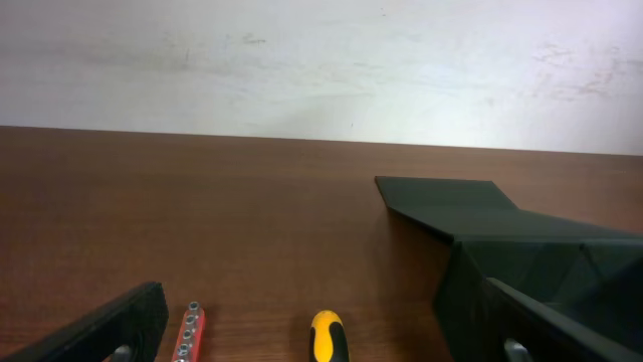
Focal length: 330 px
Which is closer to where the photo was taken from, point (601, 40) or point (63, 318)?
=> point (63, 318)
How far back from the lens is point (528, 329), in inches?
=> approximately 3 inches
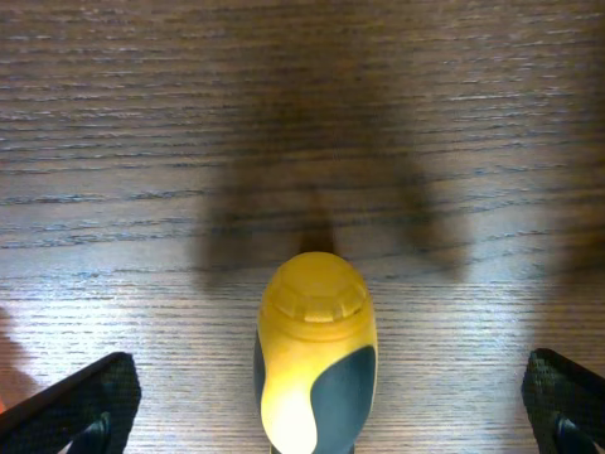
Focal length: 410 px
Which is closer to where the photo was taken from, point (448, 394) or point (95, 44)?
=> point (95, 44)
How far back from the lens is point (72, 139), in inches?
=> approximately 4 inches
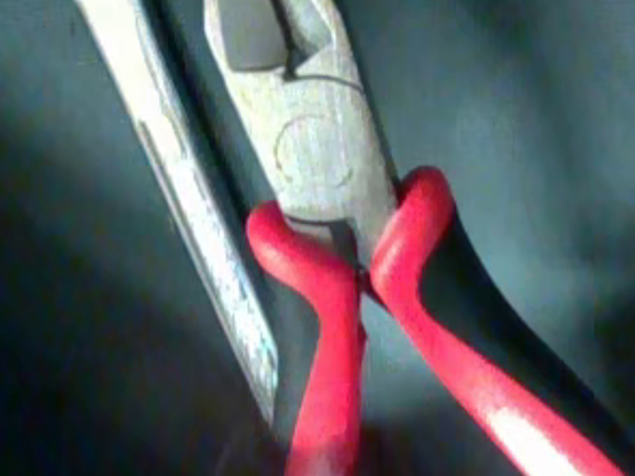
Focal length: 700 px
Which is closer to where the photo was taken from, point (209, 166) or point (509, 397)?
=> point (509, 397)
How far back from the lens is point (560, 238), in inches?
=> approximately 5 inches
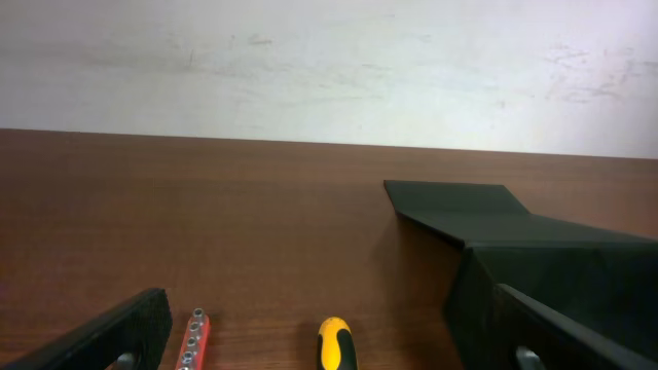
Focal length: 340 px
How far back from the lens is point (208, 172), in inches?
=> approximately 20 inches
